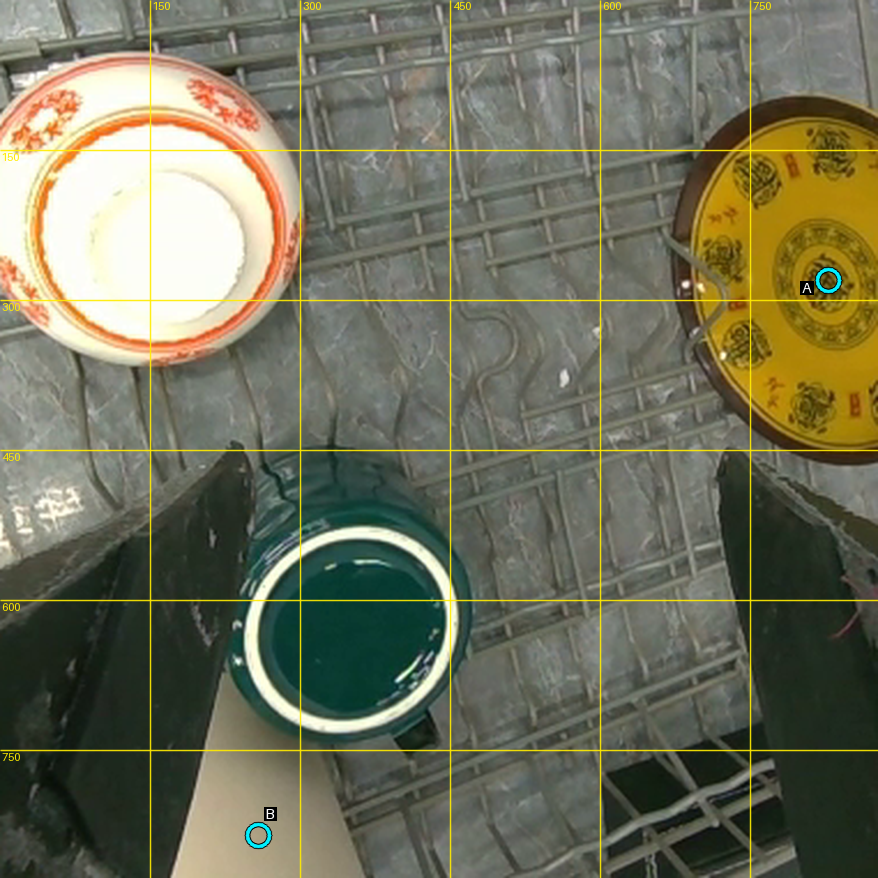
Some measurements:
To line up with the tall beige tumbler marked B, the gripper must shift left.
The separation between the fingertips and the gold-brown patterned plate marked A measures 10.4 in.
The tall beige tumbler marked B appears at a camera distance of 10.5 in.
